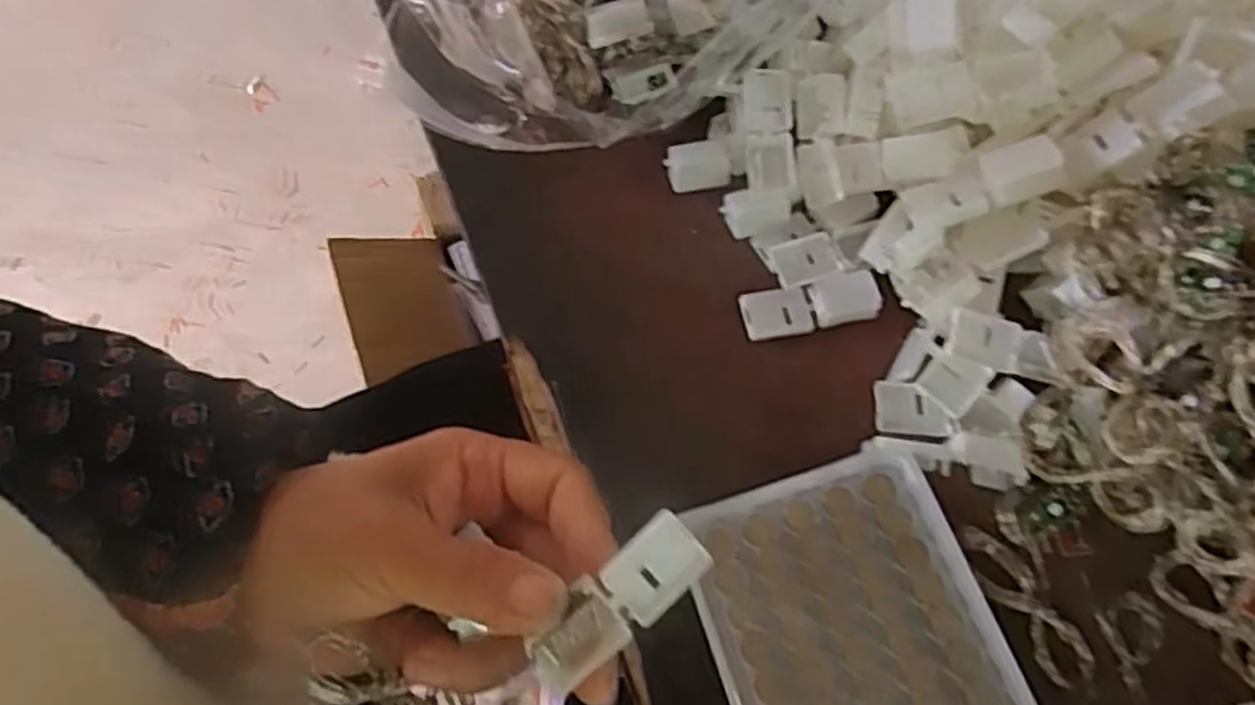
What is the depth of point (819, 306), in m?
0.327
